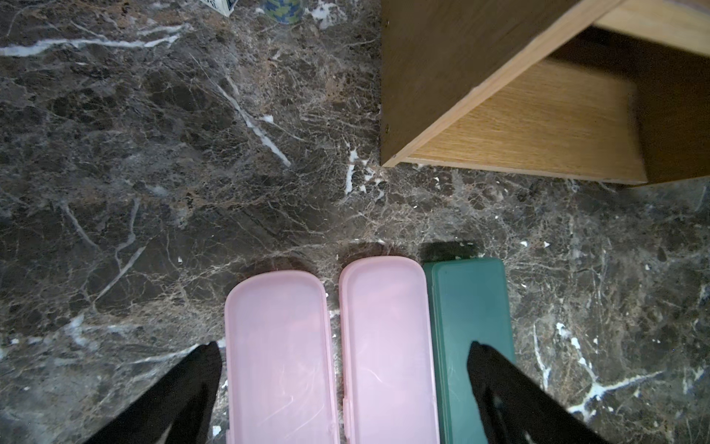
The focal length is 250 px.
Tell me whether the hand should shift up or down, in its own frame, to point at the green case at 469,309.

down

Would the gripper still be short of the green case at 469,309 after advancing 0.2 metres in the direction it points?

nope

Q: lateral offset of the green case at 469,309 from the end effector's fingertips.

0.102 metres to the right

